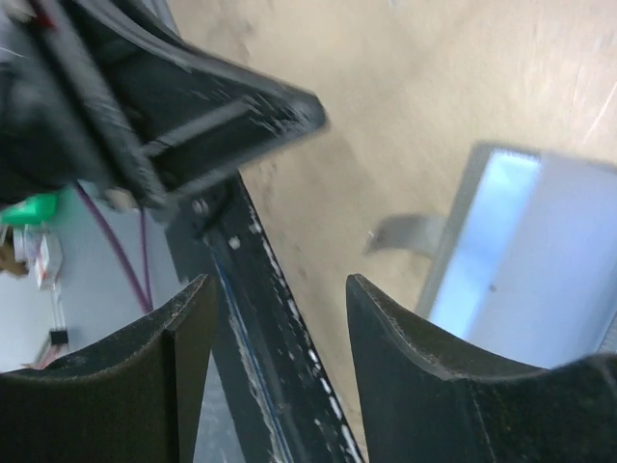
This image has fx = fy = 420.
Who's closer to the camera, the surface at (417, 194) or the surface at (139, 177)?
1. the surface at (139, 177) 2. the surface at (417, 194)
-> 1
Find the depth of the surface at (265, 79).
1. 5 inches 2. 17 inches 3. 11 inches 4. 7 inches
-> 4
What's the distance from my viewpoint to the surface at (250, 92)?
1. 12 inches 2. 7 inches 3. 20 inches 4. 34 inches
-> 2
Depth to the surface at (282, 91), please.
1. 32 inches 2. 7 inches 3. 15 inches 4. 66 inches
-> 2
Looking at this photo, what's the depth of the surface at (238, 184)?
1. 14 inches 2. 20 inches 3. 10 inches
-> 1
